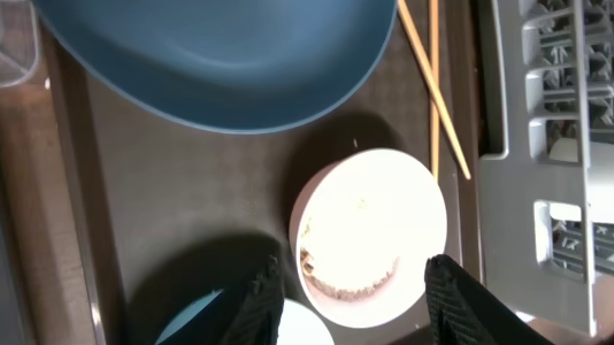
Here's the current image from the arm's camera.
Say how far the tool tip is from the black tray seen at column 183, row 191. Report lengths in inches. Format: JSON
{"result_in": 6.8}
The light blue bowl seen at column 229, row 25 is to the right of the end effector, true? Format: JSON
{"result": false}
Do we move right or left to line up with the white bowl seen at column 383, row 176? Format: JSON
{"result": "right"}
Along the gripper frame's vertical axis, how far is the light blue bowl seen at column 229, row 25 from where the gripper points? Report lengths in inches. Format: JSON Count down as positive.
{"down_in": -1.3}
